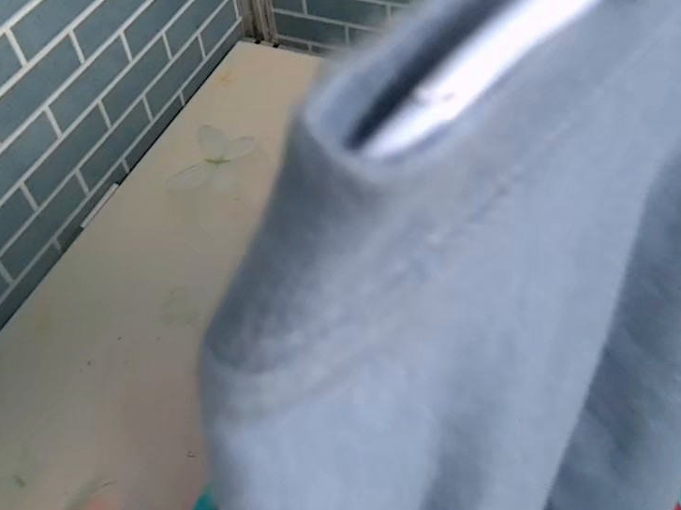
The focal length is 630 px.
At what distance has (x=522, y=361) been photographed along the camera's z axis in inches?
4.20

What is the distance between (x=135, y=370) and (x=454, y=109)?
55.6 centimetres

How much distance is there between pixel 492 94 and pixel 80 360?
584 mm

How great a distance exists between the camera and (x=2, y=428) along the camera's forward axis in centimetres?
54.0

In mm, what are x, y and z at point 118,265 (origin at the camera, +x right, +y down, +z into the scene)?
(-230, 10, 639)

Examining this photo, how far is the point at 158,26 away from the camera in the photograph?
73.3 cm

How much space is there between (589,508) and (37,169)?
578mm

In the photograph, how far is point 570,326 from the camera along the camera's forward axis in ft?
0.380

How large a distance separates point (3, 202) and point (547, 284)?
0.602m

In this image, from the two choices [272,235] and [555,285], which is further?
[555,285]

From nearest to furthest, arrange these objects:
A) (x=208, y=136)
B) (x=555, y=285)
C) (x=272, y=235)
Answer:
(x=272, y=235) < (x=555, y=285) < (x=208, y=136)

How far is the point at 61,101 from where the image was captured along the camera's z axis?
620 mm

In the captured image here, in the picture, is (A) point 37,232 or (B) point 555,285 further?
(A) point 37,232

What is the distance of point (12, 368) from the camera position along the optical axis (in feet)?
1.881

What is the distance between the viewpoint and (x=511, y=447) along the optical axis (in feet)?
0.399

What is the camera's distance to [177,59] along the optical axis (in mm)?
783

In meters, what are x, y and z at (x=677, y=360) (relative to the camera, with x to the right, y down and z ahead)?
(0.089, 0.026, 0.173)

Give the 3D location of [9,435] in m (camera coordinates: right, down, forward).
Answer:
(-0.286, 0.144, 0.537)

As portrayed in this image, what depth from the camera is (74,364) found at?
575mm

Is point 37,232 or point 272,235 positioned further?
point 37,232

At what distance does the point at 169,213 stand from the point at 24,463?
268 millimetres

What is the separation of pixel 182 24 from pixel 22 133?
27.2cm

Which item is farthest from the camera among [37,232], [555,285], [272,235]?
[37,232]
